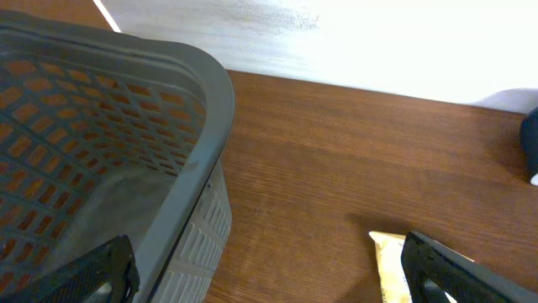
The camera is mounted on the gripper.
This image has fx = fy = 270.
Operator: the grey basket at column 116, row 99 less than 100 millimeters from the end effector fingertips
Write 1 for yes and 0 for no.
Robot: 0
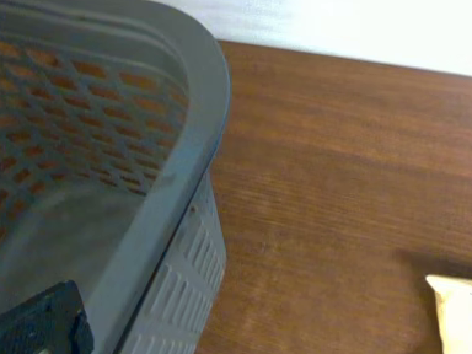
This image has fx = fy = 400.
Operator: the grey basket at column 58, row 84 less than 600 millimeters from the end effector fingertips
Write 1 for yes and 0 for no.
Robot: 1
